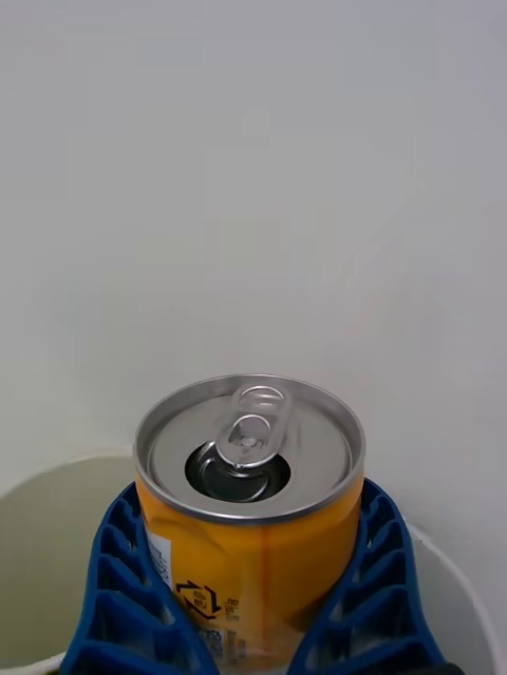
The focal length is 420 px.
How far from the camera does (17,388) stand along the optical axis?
43.5 centimetres

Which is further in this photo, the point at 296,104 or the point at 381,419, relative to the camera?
the point at 381,419

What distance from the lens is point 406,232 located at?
28.0 cm

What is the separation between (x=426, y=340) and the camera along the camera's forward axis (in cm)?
28.8

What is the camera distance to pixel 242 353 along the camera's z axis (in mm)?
338

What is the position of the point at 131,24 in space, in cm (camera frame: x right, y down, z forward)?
(-8.3, -22.3, 28.9)

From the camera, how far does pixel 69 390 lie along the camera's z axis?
0.411 m

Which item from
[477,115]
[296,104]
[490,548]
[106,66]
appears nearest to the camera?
[477,115]

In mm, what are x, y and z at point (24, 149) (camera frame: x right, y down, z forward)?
(-190, -162, 347)

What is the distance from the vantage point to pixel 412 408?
0.307m

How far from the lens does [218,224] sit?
318mm

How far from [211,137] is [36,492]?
35.0 centimetres

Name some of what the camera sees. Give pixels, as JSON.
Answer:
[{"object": "can", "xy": [248, 516]}]

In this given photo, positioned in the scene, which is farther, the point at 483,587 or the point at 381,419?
the point at 483,587

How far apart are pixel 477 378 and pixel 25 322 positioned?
39.3 centimetres

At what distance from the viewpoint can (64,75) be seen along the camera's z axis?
1.035 ft

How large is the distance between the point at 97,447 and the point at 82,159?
0.917 feet

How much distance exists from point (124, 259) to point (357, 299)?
0.195 meters
